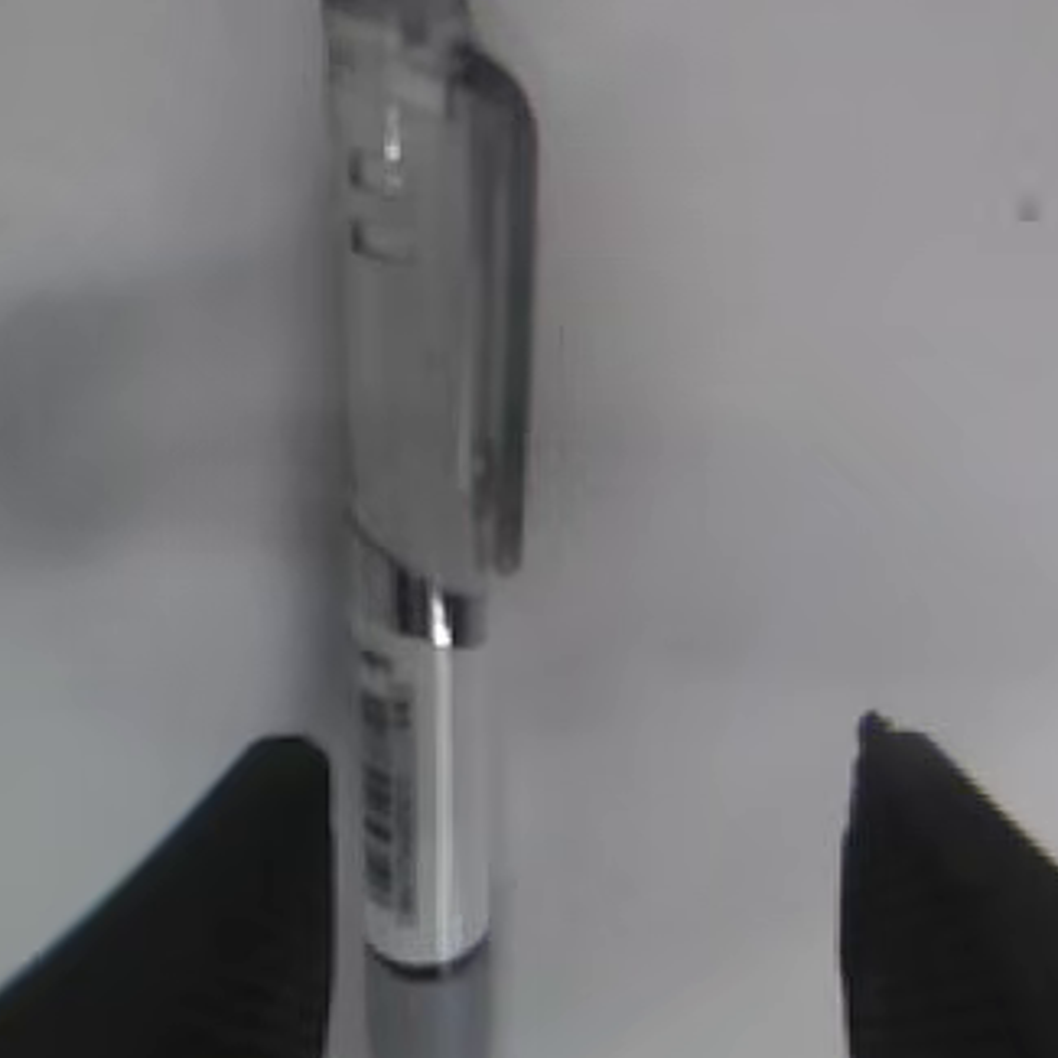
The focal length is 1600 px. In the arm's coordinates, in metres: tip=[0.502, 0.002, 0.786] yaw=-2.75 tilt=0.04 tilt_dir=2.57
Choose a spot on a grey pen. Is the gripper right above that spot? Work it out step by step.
Grey pen: at (415, 682)
Going straight down, the gripper lands at: (583, 673)
Offset right in the picture ≈ -0.014 m
Offset up in the picture ≈ 0.005 m
Picture right, in the arm's axes = (cos(yaw), sin(yaw)) = (cos(-2.75), sin(-2.75)) = (-0.924, -0.382)
Picture up, in the arm's axes = (-sin(yaw), cos(yaw)) = (0.382, -0.924)
Move = offset right × picture right + offset up × picture up = -0.014 × (-0.924, -0.382) + 0.005 × (0.382, -0.924) = (0.015, 0.001) m
Target = tip + move = (0.502, 0.002) + (0.015, 0.001) = (0.517, 0.003) m
Length of the move = √(0.015² + 0.001²) = 0.015 m
Lined up (within 0.02 m)? 0.015 < 0.02, so yes
